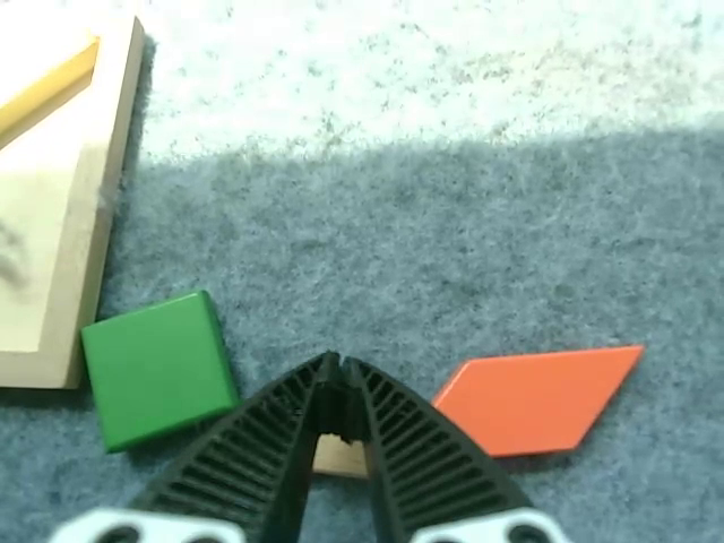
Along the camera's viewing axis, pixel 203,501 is 0.081 metres out.
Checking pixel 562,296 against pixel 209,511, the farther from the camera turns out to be pixel 562,296.
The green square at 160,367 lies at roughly 0.137 metres from the camera.
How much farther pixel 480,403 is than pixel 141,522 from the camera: 0.061 metres.
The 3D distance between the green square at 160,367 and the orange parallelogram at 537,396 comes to 0.100 metres.
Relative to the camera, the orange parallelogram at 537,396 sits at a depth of 0.134 metres.
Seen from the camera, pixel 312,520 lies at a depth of 0.135 metres.
